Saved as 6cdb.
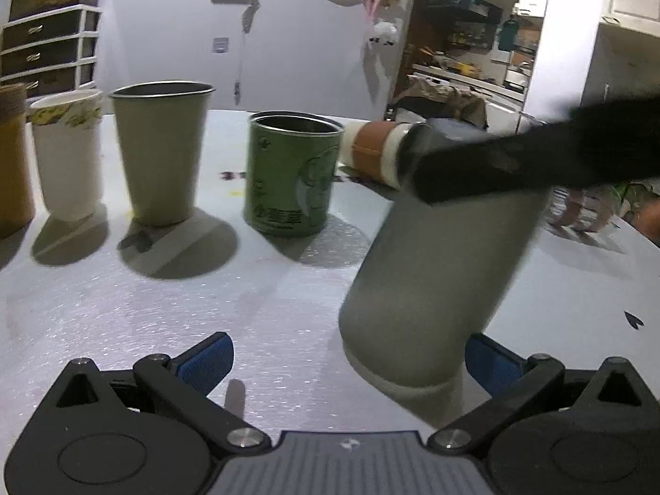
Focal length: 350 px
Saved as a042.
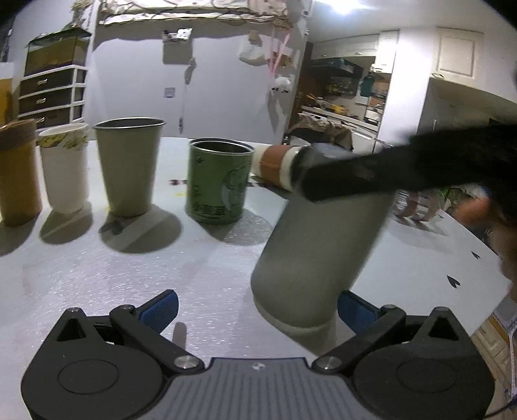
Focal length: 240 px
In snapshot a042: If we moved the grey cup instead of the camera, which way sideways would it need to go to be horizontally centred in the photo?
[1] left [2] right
[2]

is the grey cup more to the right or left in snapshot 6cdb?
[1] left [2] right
[1]

